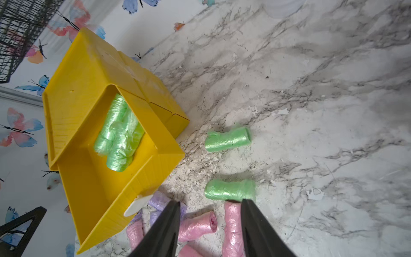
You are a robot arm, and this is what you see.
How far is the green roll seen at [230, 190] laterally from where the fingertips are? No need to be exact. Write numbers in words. five centimetres to the right
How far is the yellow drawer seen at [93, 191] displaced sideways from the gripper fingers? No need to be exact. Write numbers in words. twenty-one centimetres to the left
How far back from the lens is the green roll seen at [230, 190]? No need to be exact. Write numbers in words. twenty-nine centimetres
